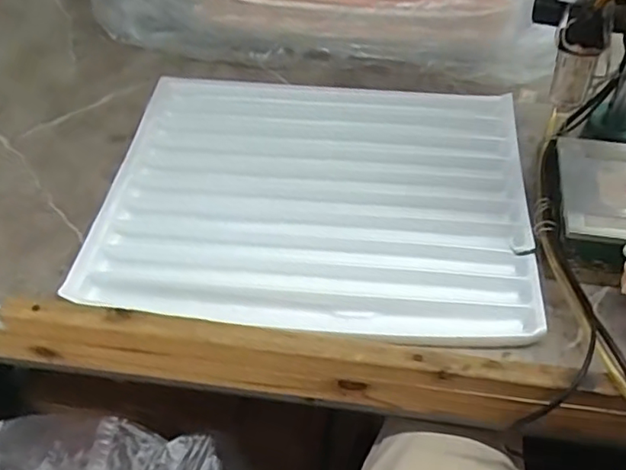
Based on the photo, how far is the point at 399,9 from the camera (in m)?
0.650

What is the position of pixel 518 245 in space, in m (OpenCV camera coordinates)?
(0.184, 0.009, 0.512)

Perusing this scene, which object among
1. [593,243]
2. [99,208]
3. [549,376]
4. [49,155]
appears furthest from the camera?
[49,155]

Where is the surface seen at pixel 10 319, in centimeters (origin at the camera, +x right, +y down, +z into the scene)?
(-23.8, 6.7, 48.0)

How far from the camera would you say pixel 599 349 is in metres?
0.430

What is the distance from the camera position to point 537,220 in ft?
1.697

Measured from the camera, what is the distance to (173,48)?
73.9cm

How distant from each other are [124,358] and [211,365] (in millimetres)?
76

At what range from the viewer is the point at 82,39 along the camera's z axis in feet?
2.485

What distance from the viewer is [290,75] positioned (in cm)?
70.8

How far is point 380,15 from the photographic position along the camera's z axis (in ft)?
2.175

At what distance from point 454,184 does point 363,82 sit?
207mm

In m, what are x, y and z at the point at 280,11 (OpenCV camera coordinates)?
(-0.038, -0.260, 0.684)

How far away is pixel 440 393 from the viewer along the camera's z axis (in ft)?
1.491

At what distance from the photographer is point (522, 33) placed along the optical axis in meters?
0.651

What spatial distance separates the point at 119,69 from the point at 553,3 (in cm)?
48.3

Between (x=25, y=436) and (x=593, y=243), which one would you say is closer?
(x=593, y=243)

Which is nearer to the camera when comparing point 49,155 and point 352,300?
point 352,300

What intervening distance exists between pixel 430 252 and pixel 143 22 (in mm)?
463

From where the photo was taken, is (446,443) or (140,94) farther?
(140,94)

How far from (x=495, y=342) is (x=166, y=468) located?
0.344 meters

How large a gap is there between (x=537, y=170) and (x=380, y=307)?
233 millimetres

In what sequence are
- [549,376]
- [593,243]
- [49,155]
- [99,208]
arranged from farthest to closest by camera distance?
1. [49,155]
2. [99,208]
3. [593,243]
4. [549,376]
